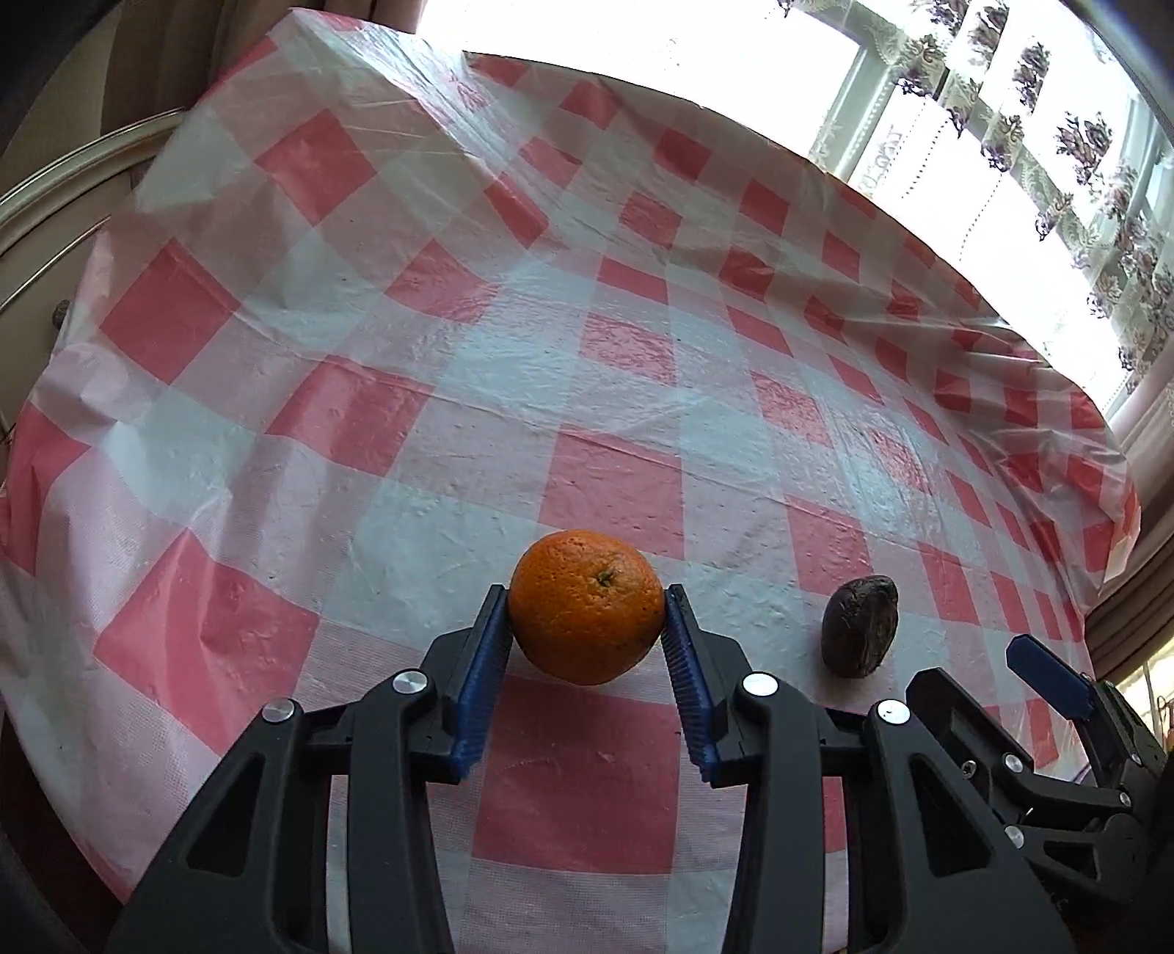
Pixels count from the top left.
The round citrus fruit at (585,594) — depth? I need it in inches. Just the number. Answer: 4.0
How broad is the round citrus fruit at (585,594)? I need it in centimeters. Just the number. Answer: 3.8
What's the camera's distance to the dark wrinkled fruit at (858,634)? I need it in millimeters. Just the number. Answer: 138
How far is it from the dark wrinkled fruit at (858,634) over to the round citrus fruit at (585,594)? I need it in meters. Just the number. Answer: 0.109
